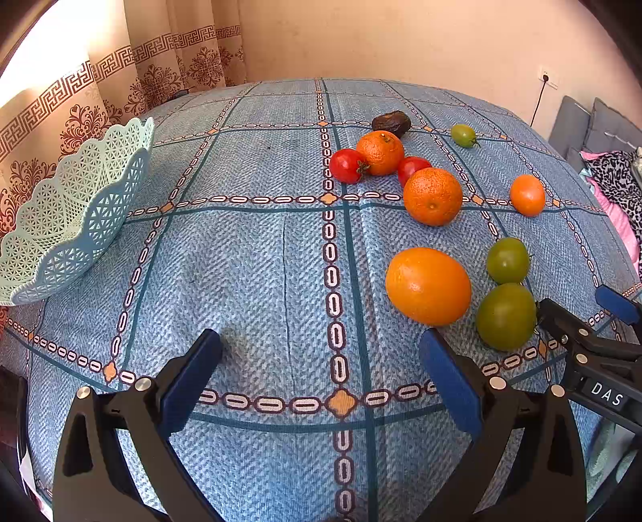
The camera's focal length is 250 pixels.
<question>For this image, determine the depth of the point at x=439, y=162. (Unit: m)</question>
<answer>Around 0.197 m</answer>
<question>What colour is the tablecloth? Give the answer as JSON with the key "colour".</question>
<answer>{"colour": "blue"}</answer>
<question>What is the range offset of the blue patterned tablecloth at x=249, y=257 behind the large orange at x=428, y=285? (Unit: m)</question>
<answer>Around 0.043 m</answer>
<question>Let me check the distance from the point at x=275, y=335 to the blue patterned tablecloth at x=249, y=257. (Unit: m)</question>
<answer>Around 0.050 m</answer>
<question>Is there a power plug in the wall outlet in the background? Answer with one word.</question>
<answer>Yes</answer>
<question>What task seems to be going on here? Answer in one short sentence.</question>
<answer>The gripper seems to be about to pick up the produce on the table, perhaps to put it in the basket.</answer>
